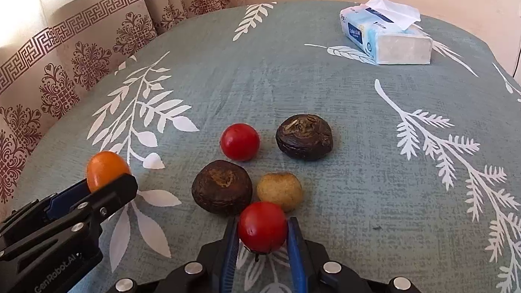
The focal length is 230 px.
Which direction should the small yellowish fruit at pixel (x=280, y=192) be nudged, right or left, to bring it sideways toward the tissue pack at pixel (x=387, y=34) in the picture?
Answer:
right
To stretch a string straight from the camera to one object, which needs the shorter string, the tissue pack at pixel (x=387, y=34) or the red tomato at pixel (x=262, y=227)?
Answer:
the red tomato
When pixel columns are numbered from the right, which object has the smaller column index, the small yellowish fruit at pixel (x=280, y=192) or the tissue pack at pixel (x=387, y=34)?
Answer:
the tissue pack
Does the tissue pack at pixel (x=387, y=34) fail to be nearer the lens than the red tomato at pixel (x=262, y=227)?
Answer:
yes
